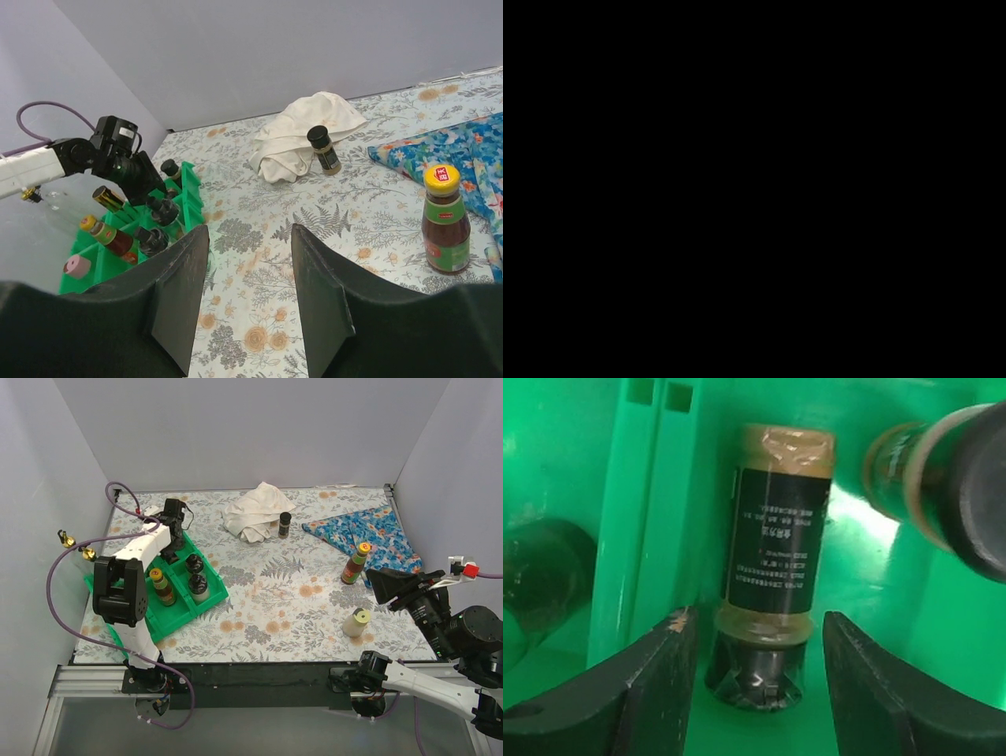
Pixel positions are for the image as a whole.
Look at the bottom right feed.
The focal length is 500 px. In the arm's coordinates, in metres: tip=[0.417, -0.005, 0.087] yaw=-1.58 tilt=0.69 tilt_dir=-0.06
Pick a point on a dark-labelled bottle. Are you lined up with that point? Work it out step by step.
Dark-labelled bottle: pixel (774, 552)
Spot straight below the gripper: (757, 599)
Offset right in the image ~ 0.006 m
Offset up in the image ~ 0.016 m
Image right, in the arm's axes = (cos(yaw), sin(yaw)) = (cos(-1.58), sin(-1.58)) = (-0.009, -1.000)
Image up, in the arm's axes = (-sin(yaw), cos(yaw)) = (1.000, -0.009)
Move = offset right * image right + offset up * image up = 0.006 * (-0.009, -1.000) + 0.016 * (1.000, -0.009) = (0.016, -0.006) m
New position = tip + move = (0.417, -0.005) + (0.016, -0.006) = (0.433, -0.011) m
Distance to move = sqrt(0.016**2 + (-0.006)**2) = 0.017 m
Lined up (within 0.02 m)? 0.017 < 0.02, so yes
